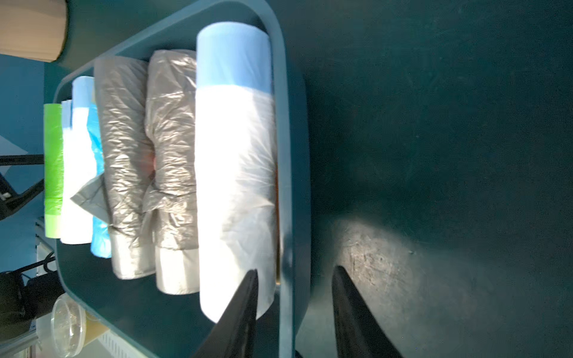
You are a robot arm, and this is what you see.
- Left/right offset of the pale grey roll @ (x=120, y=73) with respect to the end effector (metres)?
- 0.122 m to the left.
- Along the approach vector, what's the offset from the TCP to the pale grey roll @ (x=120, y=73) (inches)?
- 3.6 in.
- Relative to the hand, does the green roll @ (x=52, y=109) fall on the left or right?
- Left.
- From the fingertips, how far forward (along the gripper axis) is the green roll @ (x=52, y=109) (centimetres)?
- 16.7 cm.
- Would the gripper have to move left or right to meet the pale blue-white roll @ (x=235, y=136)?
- Left.
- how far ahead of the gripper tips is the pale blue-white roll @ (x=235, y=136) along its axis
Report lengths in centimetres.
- 3.9 cm.
